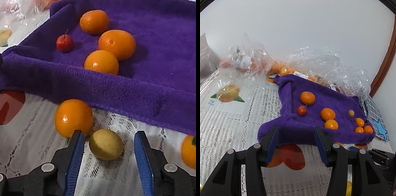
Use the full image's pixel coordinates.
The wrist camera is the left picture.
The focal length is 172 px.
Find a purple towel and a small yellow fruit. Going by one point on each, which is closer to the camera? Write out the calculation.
Purple towel: at (175, 27), depth: about 23.1 cm
Small yellow fruit: at (105, 144), depth: about 11.5 cm
Compare the depths: 11.5 < 23.1
Answer: small yellow fruit
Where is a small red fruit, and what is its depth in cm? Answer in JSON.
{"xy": [64, 43], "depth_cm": 20.6}
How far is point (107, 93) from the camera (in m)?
0.14
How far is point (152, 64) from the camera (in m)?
0.18
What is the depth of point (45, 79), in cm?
15.8
